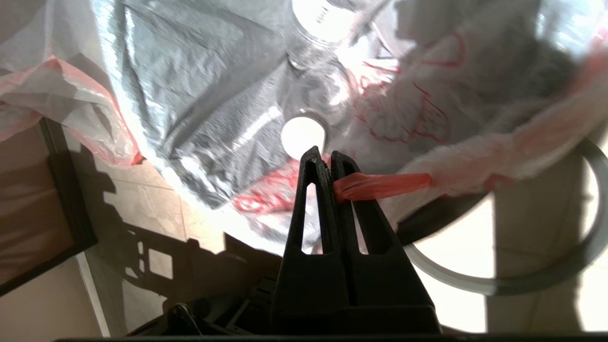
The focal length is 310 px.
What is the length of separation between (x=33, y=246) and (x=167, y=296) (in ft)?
0.964

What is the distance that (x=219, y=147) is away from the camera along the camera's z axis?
0.238 meters

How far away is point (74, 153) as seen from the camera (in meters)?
0.703

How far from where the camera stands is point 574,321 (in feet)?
1.338

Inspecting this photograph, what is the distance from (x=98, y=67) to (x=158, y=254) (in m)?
0.401

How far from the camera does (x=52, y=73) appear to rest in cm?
50.7

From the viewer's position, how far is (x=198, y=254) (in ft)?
2.095

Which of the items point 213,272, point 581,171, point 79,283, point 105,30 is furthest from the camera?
point 79,283

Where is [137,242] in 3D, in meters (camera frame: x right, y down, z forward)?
(-0.380, 0.161, 0.702)

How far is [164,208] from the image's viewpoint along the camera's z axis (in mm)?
637

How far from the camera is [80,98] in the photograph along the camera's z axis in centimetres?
56.3

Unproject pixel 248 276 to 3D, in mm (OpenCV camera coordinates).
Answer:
(-109, 203, 603)

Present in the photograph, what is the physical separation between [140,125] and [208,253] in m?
0.467

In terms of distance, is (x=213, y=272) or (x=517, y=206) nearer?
(x=517, y=206)

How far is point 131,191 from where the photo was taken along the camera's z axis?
65.7cm

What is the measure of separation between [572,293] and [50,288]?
101.1 centimetres

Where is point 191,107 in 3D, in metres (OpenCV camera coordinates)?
(-0.084, -0.049, 0.228)

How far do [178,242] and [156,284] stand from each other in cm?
15.9

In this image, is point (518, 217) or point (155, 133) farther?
point (518, 217)

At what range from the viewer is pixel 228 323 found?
44.1cm

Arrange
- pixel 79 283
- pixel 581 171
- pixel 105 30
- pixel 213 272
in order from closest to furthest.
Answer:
pixel 105 30 < pixel 581 171 < pixel 213 272 < pixel 79 283

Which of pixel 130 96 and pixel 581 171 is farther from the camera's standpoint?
pixel 581 171

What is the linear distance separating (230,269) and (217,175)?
44.3 centimetres
